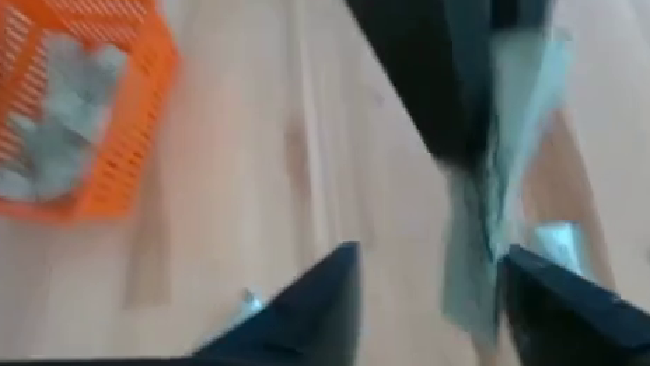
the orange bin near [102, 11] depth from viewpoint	30.0 cm.
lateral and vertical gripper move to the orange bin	Left: 20.4 cm / up: 5.6 cm.
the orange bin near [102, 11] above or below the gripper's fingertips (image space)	Above.
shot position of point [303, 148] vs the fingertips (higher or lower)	Higher.
